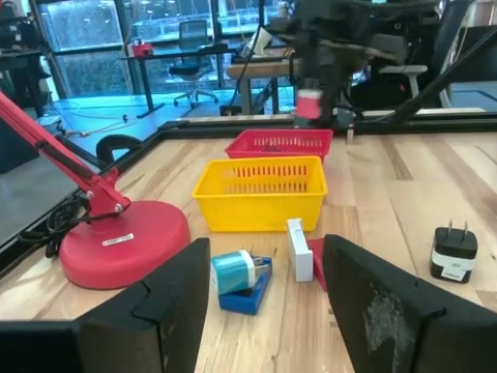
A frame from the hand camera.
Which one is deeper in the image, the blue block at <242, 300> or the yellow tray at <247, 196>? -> Given the yellow tray at <247, 196> and the blue block at <242, 300>, the farther one from the lens is the yellow tray.
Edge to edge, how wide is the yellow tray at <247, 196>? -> The physical width of the yellow tray at <247, 196> comes out to 153 millimetres.
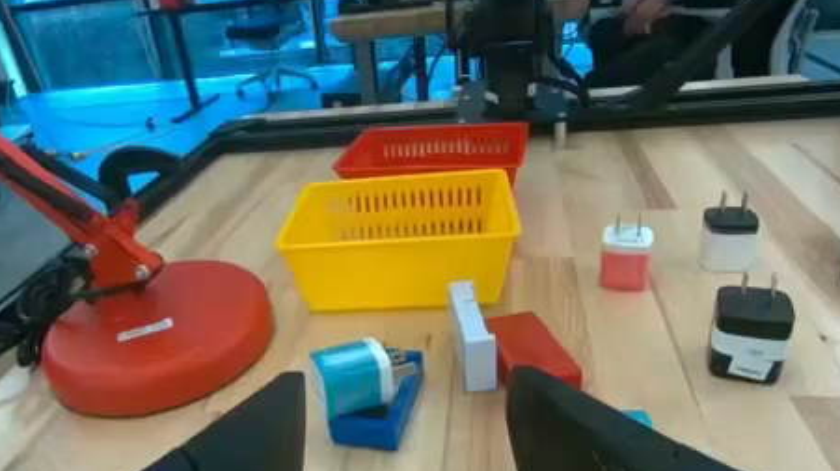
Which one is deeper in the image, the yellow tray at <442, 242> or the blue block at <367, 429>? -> Given the blue block at <367, 429> and the yellow tray at <442, 242>, the farther one from the lens is the yellow tray.
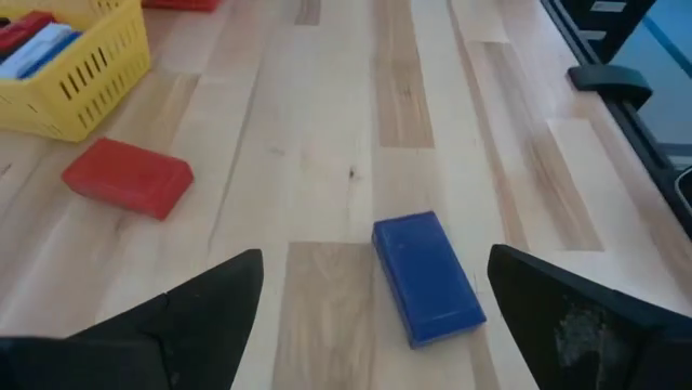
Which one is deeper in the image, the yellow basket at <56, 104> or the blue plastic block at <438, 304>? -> Given the blue plastic block at <438, 304> and the yellow basket at <56, 104>, the farther one from the lens is the yellow basket.
